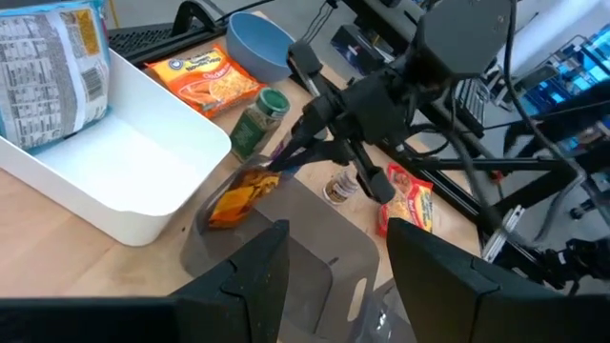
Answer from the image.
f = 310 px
<question>How far ahead along the tool axis is the green-lidded jar at pixel x=257, y=120 from the TCP (mm)? Leave out the unit.</question>
<answer>298</answer>
<question>Can you confirm the green-lidded jar at pixel x=257, y=120 lies to the right of the end effector?</question>
<answer>no</answer>
